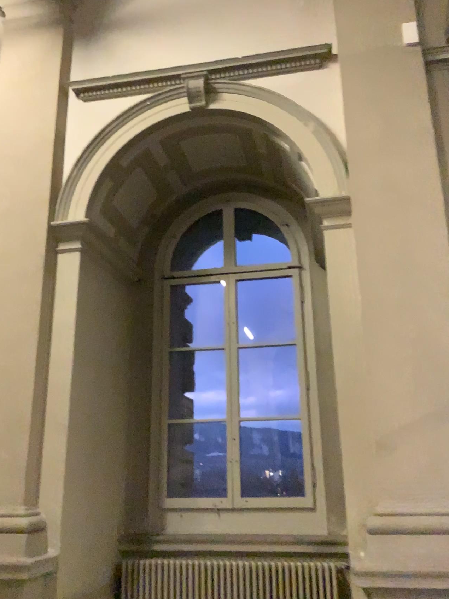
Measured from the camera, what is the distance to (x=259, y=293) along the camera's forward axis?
4867 millimetres

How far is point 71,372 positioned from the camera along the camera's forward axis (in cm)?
380

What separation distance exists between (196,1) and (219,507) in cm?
402

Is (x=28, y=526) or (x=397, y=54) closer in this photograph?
(x=28, y=526)

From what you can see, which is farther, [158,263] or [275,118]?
[158,263]

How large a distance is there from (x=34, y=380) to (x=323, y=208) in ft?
7.47

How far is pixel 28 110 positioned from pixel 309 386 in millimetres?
3084

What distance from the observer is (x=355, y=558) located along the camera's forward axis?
3005 millimetres

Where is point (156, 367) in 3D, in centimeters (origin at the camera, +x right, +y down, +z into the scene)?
(-58, 58, 481)

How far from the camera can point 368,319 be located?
11.3 ft

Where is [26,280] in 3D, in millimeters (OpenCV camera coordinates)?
(-1375, -135, 3923)

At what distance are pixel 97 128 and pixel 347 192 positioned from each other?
1.99 metres

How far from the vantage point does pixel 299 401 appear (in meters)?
4.54

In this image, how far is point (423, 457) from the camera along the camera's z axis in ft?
10.1

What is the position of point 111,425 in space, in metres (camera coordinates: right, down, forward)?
(-0.87, 0.97, 4.35)

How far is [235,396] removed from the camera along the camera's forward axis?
4660 millimetres

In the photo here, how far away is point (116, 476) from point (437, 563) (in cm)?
245

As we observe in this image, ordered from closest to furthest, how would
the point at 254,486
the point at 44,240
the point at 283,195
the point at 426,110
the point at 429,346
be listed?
the point at 429,346, the point at 426,110, the point at 44,240, the point at 254,486, the point at 283,195

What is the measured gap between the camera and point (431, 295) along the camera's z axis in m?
3.30

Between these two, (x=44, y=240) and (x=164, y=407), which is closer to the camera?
(x=44, y=240)

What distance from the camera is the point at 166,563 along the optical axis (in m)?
4.12

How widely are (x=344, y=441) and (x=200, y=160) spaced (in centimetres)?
261

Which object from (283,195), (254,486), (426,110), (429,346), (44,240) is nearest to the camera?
(429,346)
